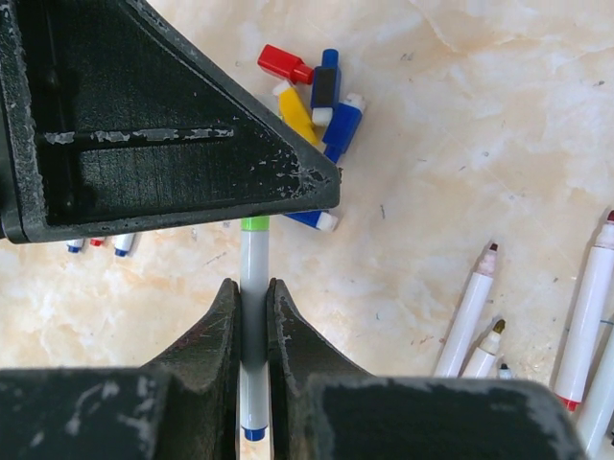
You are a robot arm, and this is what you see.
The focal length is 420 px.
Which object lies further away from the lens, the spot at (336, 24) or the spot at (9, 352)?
The spot at (9, 352).

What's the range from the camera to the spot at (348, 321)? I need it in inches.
8.8 inches.

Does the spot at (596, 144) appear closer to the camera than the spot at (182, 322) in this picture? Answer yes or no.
Yes.

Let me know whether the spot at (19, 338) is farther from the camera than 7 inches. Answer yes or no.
Yes.

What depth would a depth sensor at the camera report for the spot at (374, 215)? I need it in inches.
8.8 inches.

